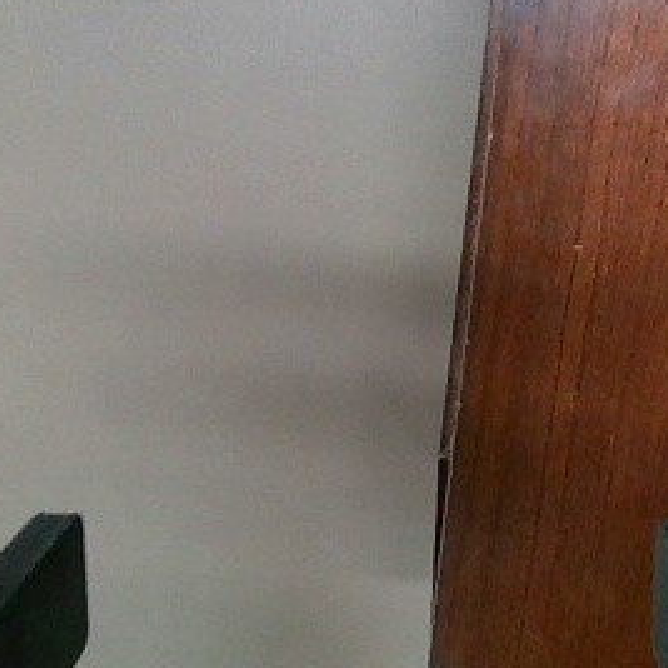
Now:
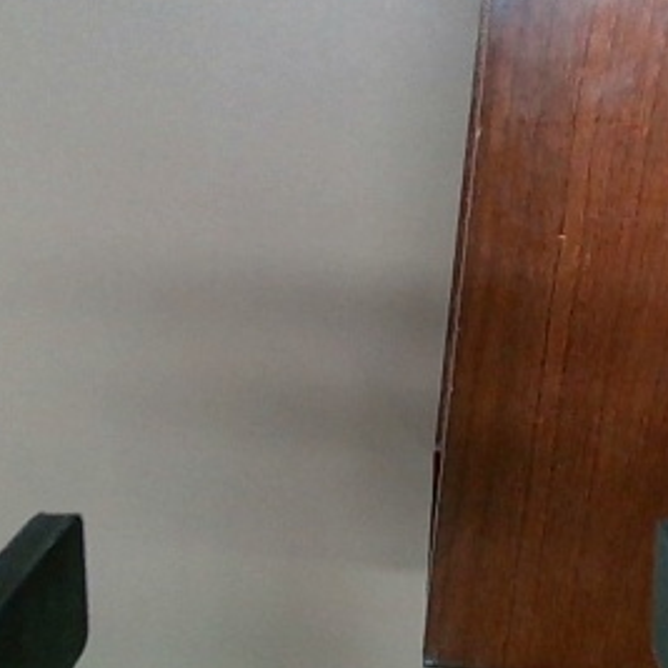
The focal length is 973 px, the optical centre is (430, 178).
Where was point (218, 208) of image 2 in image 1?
[217, 207]
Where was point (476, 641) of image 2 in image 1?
[484, 667]
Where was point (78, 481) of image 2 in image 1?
[77, 481]
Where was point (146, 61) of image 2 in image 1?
[142, 54]
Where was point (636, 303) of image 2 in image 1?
[655, 317]
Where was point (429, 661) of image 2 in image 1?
out of view
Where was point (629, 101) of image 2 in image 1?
[650, 104]
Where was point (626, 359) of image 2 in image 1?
[644, 375]
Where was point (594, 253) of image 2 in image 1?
[611, 264]
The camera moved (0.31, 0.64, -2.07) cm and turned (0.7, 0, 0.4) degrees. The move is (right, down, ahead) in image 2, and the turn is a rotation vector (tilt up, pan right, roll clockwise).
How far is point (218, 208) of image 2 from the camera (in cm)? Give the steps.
Match in image 1: (217, 207)
Lens distortion: small
Corrected for the turn = (217, 207) rotated by (-0.7, 0, -0.4) degrees = (217, 220)
Disparity in y = 220 - 208 = 12 px
Pixels from centre = 220 - 178 = 42 px
Depth = (focal length × move down - pixels from centre × move ahead) / disparity = (973 × 0.64 - 42 × (-2.07)) / 12 = (622.72 - (-86.94)) / 12 = 709.66 / 12 = 59.1 cm
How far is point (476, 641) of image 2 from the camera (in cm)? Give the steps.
Match in image 1: (484, 667)
Lens distortion: small
Corrected for the turn = (484, 667) rotated by (-0.7, 0, -0.4) degrees = (488, 682)
Disparity in y = 682 - 641 = 41 px
Pixels from centre = 682 - 178 = 504 px
Depth = (focal length × move down - pixels from centre × move ahead) / disparity = (973 × 0.64 - 504 × (-2.07)) / 41 = (622.72 - (-1043.28)) / 41 = 1666 / 41 = 40.6 cm
